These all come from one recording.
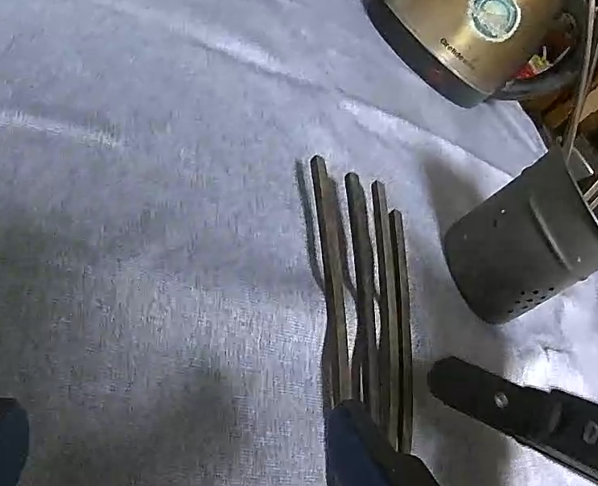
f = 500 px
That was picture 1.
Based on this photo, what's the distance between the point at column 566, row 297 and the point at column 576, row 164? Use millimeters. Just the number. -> 172
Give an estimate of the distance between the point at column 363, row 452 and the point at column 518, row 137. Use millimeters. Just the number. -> 555
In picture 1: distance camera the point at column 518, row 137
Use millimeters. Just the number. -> 557
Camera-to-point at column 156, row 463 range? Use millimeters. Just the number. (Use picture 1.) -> 146
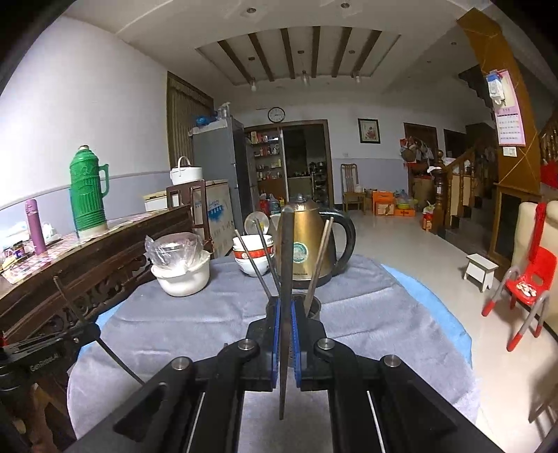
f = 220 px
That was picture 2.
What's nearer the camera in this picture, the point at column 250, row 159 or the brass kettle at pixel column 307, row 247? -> brass kettle at pixel column 307, row 247
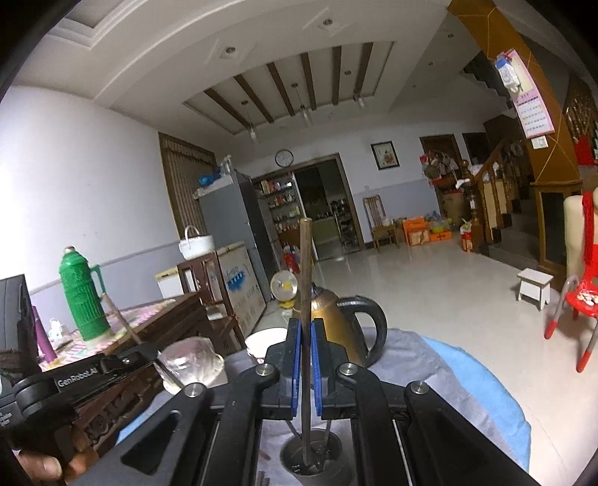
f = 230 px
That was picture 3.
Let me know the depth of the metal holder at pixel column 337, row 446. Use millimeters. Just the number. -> 224
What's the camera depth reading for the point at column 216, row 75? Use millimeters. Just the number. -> 1673
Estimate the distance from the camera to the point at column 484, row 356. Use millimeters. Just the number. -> 950
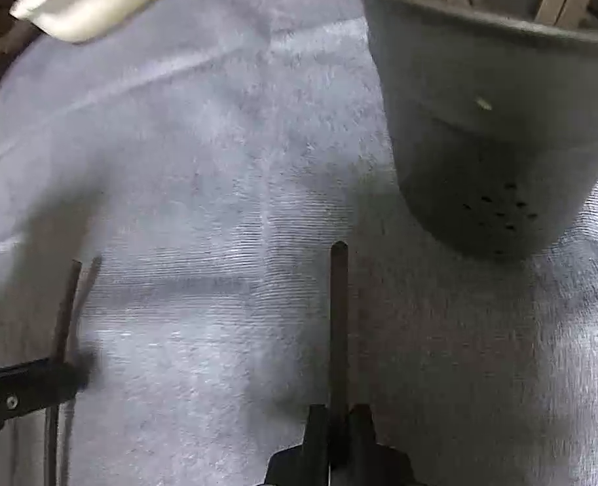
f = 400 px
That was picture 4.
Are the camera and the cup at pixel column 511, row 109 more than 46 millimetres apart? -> Yep.
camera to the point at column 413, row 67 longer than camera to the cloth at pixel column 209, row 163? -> Nope.
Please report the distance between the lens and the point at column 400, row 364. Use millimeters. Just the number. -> 128
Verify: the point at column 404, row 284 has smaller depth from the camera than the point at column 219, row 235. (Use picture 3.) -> Yep.
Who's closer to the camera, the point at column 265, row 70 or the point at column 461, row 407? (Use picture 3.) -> point at column 461, row 407
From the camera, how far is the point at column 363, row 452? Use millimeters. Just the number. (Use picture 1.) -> 97
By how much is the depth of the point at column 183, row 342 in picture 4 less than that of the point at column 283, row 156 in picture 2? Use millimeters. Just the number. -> 4379
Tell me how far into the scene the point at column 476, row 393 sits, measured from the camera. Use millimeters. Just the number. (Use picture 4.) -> 116
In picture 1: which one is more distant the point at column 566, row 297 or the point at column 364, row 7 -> point at column 364, row 7
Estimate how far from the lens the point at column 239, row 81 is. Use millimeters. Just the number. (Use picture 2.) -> 3052
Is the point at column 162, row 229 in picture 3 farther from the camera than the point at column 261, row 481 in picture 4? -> Yep.
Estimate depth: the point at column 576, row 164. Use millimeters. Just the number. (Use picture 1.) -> 288
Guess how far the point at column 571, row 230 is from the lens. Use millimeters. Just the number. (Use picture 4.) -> 127
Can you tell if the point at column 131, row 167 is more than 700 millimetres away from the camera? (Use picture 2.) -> Yep.
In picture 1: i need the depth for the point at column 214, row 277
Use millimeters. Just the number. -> 196
